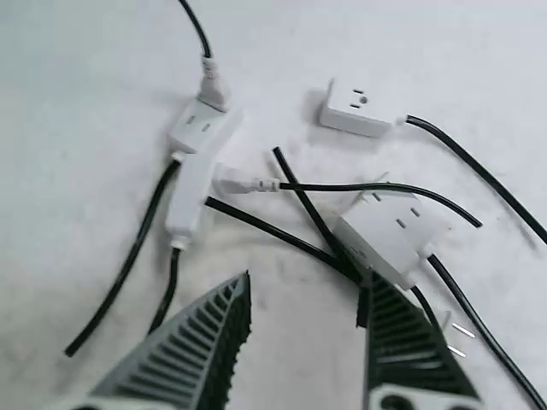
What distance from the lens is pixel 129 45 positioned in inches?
9.90

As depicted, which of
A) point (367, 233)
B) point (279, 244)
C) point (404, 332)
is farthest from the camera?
point (279, 244)

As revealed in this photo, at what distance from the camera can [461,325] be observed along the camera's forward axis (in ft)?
0.704

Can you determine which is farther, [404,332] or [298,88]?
[298,88]

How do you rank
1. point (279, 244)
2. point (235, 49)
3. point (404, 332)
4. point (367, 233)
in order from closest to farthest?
1. point (404, 332)
2. point (367, 233)
3. point (279, 244)
4. point (235, 49)

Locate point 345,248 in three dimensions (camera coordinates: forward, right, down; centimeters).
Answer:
(21.3, 4.4, 2.7)

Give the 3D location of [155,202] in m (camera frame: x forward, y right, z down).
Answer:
(0.223, -0.063, 0.001)

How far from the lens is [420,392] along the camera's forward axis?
0.247ft

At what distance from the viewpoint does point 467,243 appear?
226mm

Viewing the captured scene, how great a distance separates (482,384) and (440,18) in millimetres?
228

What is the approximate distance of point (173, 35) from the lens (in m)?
0.255

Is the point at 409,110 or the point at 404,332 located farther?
the point at 409,110

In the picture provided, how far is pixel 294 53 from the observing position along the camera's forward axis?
25.0cm

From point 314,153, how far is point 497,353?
147 millimetres

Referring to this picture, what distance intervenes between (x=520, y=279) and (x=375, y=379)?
0.613 feet

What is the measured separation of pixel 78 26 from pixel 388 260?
240mm

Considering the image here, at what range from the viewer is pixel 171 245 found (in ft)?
0.664

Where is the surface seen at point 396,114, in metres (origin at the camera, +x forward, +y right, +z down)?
(0.235, 0.079, -0.052)

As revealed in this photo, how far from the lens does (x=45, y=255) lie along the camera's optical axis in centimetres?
21.6

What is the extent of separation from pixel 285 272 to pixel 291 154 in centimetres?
7.0

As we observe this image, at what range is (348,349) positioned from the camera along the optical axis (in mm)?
208

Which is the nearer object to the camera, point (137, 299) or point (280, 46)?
point (137, 299)

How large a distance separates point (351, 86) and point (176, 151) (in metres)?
0.112
